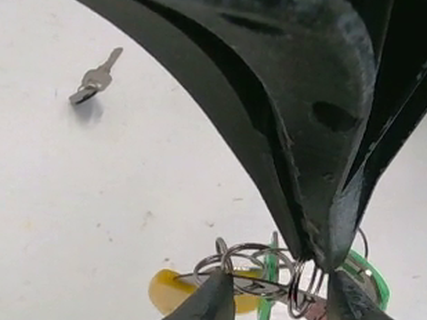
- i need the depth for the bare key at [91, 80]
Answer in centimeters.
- Roughly 51.1 centimeters.
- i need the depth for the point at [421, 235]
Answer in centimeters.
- Roughly 39.6 centimeters.
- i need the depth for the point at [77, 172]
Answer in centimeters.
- Roughly 46.3 centimeters.
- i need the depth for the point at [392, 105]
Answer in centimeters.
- Roughly 11.8 centimeters.
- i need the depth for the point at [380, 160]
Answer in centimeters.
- Roughly 14.0 centimeters.
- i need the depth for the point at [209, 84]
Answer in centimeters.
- Roughly 10.0 centimeters.
